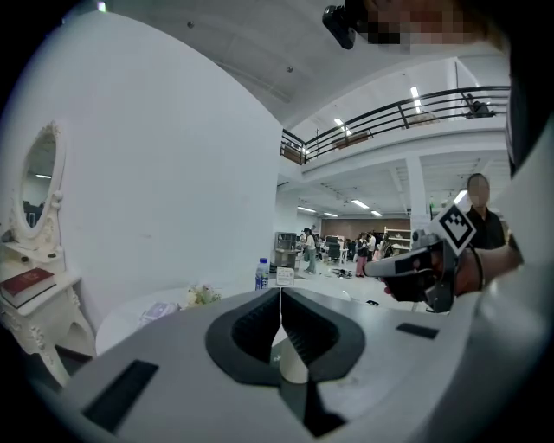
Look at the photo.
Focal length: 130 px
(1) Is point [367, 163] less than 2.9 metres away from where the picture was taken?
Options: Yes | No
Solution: Yes
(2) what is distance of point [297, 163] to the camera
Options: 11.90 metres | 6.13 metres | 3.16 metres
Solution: 3.16 metres
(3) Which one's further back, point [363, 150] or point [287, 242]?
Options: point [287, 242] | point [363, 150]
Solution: point [287, 242]
